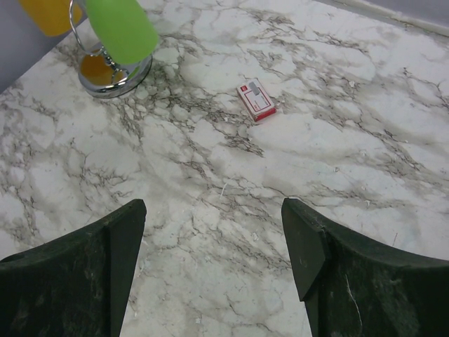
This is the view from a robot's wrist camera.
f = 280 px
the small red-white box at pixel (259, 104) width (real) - 0.038 meters
